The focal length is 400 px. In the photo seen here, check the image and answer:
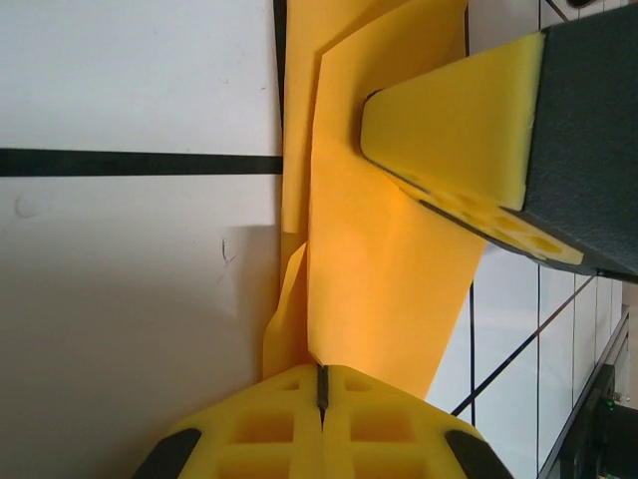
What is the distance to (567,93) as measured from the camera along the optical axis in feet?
0.25

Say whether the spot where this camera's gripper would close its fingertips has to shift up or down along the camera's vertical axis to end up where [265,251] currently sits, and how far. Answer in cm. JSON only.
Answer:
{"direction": "up", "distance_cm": 3.2}

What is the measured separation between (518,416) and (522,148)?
203mm

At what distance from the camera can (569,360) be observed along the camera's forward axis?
0.31 metres

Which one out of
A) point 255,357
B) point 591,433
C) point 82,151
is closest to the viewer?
point 82,151

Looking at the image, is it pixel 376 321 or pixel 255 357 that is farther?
pixel 376 321

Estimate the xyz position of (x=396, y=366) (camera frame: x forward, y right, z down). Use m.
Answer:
(0.119, 0.024, 0.038)

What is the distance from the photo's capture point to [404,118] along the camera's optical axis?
0.09 meters

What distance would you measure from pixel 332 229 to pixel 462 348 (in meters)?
0.10

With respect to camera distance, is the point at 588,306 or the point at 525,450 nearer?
the point at 525,450

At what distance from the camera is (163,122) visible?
0.07 m

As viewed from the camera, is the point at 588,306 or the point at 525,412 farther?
the point at 588,306

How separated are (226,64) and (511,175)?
6.1 cm

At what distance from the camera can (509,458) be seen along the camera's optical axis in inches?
8.49

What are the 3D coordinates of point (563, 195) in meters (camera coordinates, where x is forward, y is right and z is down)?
(0.079, 0.050, -0.009)

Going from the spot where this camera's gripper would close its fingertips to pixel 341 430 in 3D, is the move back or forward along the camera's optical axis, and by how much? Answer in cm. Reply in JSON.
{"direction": "back", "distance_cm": 3.0}

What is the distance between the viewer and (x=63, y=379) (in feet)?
0.20

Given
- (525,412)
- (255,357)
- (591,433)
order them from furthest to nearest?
(591,433)
(525,412)
(255,357)

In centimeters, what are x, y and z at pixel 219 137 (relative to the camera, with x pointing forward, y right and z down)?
(7.9, -1.9, -2.1)

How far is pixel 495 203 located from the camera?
0.265ft

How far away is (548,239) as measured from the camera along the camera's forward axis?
0.09m

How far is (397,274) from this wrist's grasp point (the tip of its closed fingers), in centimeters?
4.3

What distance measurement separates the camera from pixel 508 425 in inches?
8.35

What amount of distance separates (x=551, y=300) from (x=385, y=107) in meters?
0.24

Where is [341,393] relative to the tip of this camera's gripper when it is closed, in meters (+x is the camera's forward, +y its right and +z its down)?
(-0.017, 0.003, -0.005)

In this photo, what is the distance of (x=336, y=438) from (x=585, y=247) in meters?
0.07
